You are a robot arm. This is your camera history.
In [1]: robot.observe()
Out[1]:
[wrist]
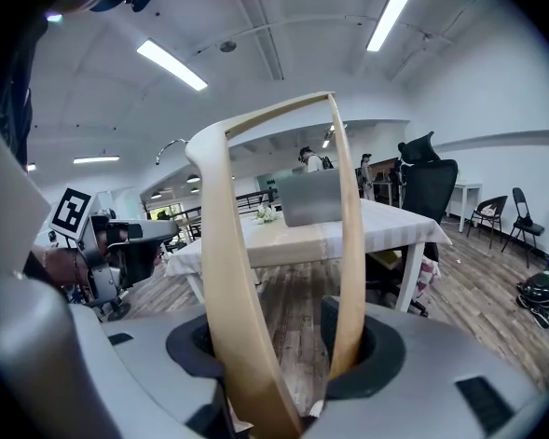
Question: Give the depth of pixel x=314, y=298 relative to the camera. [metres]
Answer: 1.22 m

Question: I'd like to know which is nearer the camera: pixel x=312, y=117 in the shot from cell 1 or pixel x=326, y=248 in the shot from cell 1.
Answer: pixel x=326, y=248 in the shot from cell 1

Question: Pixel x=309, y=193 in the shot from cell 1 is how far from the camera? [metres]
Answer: 0.64 m

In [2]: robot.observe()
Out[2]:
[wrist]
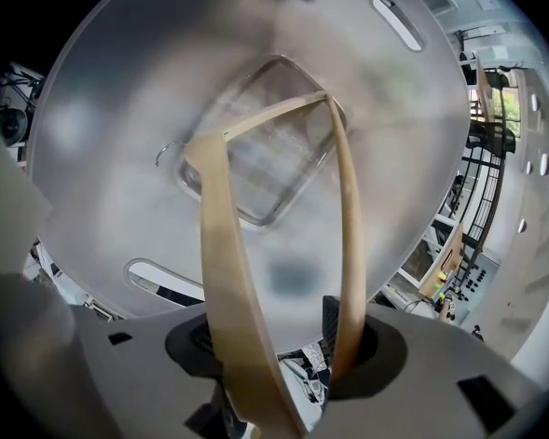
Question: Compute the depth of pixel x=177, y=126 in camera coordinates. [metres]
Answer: 0.22 m

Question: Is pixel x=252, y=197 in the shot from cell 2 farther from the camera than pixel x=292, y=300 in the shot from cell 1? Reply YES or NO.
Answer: NO

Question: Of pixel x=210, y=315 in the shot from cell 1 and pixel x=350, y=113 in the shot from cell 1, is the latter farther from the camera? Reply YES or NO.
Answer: YES

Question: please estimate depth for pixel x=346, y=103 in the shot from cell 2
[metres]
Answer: 0.23 m

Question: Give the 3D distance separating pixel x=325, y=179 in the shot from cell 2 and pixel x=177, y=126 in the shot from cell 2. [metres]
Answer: 0.31 m

